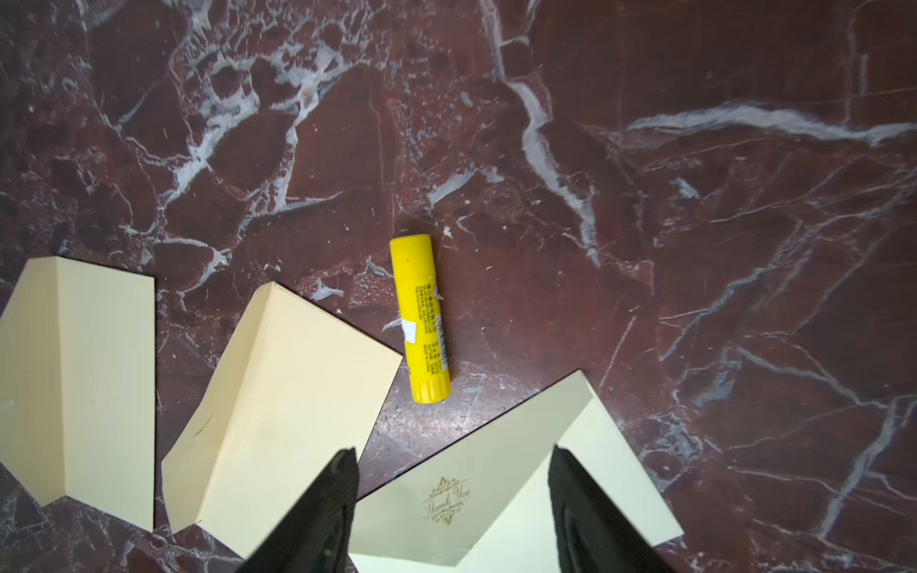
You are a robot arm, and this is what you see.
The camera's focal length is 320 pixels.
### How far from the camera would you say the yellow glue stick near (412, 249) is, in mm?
194mm

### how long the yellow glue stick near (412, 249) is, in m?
0.096m

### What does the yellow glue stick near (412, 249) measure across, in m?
0.025m

